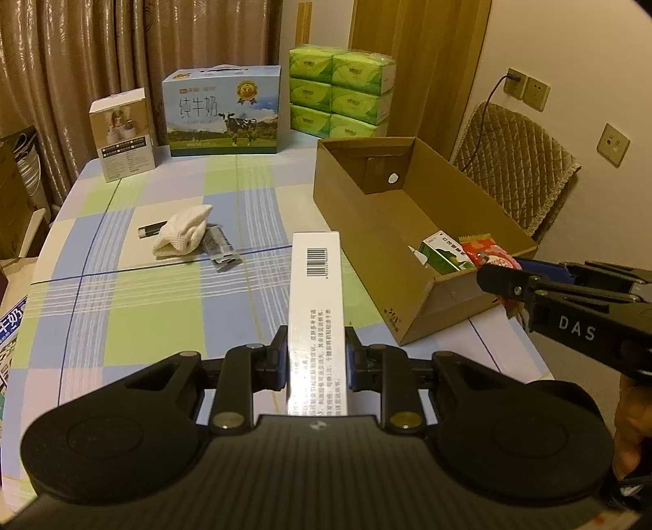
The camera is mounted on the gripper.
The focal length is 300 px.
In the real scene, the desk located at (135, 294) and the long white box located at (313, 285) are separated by 37cm, point to point.
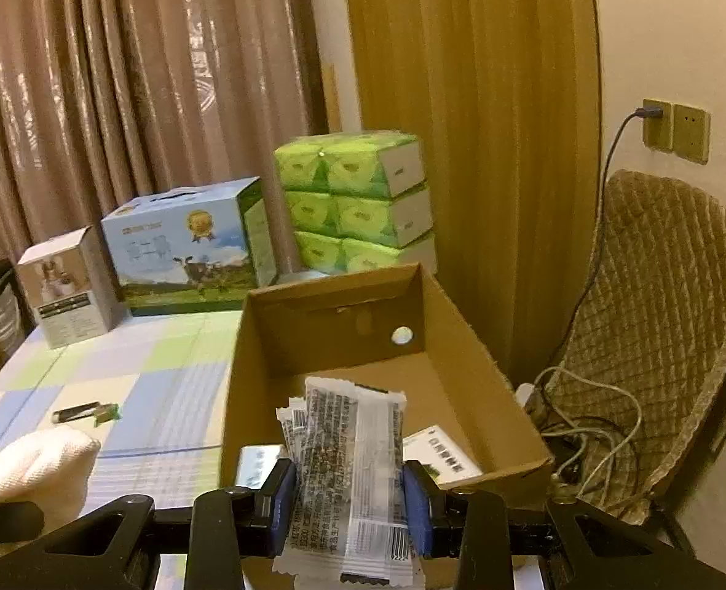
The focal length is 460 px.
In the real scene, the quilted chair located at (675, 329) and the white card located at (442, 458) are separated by 50cm, point to point.
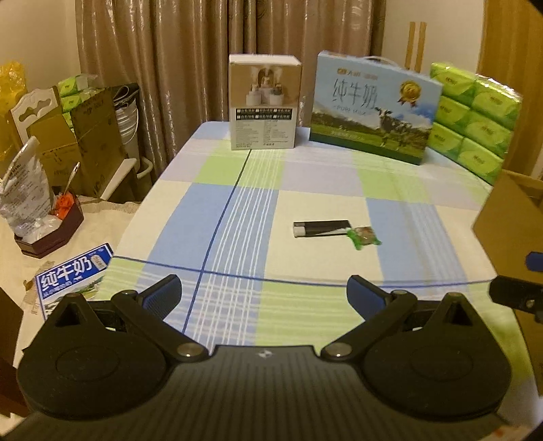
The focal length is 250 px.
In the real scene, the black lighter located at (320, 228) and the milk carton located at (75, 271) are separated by 54cm, point to point.
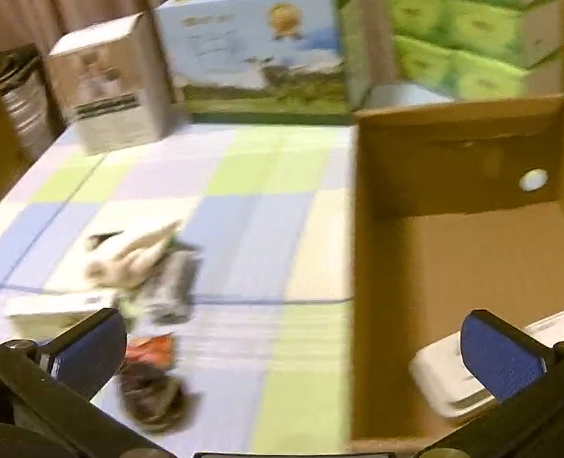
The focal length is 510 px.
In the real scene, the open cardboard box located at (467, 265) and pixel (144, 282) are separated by 33cm, point to point.
